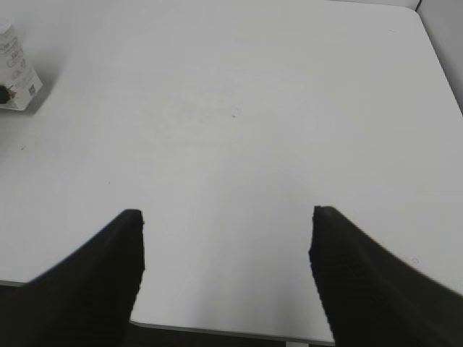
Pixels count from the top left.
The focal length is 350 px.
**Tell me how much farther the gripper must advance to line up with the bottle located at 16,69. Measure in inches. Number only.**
12.1

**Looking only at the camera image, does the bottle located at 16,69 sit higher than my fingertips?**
yes

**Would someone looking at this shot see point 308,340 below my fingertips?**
yes

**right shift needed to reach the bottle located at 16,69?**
no

